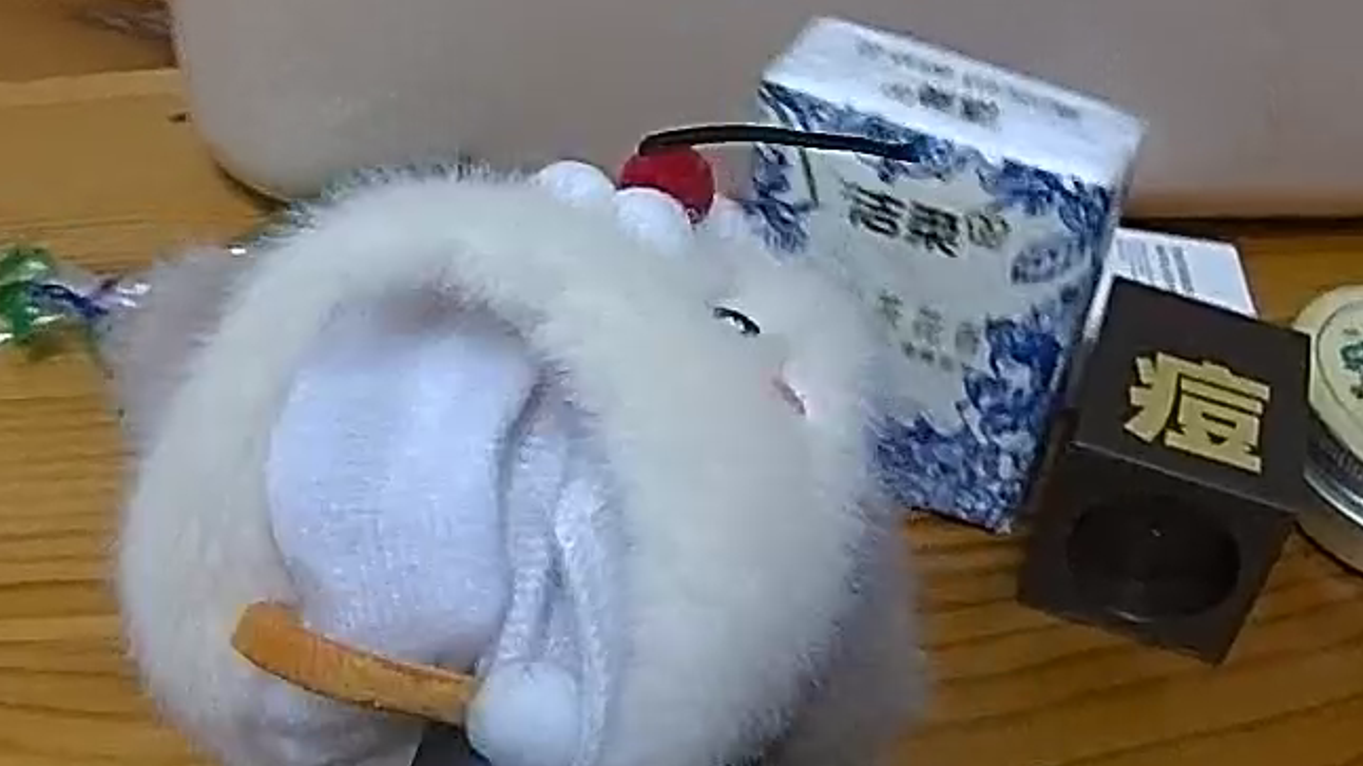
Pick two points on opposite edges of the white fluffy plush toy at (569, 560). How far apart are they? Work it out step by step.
Physical size ~ 7.1 cm
Opposite edges: (125, 621), (894, 516)
Apparent size = sqrt((894 - 125)**2 + (621 - 516)**2) = 776 px
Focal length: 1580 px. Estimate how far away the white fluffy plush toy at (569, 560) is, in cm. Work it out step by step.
Depth = focal length * physical size / apparent size = 1580 * 7.1 / 776 = 14.5 cm
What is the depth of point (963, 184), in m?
0.198
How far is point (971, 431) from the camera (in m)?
0.219
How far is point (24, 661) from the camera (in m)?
0.204
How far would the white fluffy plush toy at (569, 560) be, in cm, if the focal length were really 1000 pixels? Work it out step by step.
Depth = focal length * physical size / apparent size = 1000 * 7.1 / 776 = 9.1 cm
